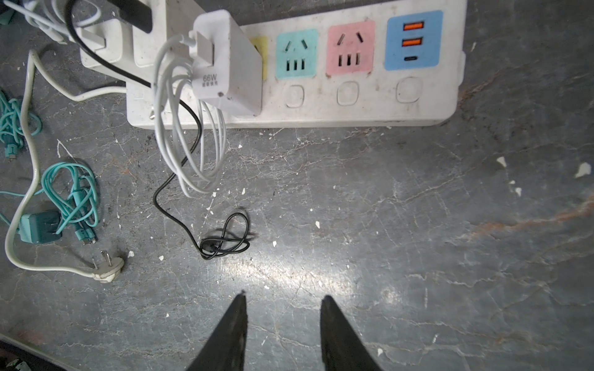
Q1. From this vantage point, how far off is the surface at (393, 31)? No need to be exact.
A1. about 15 cm

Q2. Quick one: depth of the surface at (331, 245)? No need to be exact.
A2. about 20 cm

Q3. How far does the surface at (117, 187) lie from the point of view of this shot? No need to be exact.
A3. about 28 cm

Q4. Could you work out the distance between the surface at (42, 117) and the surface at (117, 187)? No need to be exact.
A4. about 17 cm

